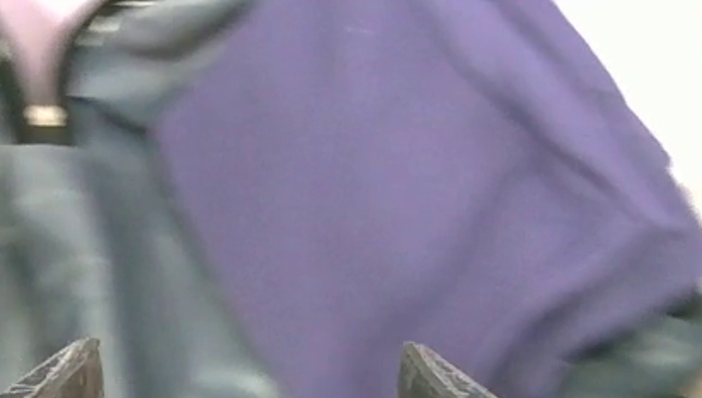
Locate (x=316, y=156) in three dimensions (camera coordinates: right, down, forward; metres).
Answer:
(-0.019, -0.021, 0.385)

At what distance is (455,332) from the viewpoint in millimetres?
299

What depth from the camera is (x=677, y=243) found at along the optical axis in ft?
1.013

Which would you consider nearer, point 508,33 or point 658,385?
point 508,33

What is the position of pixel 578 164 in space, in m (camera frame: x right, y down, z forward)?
(0.087, -0.012, 0.303)

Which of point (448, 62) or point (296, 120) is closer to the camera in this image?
point (448, 62)

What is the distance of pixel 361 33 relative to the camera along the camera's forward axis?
387mm

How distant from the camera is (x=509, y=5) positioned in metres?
0.354

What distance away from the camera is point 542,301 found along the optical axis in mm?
281

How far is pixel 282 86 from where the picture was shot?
0.415m

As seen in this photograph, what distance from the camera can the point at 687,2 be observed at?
0.413 m

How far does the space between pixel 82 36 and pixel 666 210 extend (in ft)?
1.256

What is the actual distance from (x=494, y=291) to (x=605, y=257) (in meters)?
0.042

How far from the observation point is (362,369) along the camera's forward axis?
341mm

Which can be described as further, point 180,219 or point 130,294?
point 180,219

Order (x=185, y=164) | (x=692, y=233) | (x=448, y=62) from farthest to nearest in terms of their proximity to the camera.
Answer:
(x=185, y=164)
(x=448, y=62)
(x=692, y=233)

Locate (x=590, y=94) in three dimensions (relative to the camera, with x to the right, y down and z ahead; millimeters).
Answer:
(96, -41, 321)

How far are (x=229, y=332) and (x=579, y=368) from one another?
0.203 m

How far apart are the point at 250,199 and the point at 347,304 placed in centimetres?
10.3

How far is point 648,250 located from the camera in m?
0.305

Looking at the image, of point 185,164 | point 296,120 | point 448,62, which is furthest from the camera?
point 185,164

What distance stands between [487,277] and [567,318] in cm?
4.2

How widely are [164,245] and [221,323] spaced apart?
0.069 m
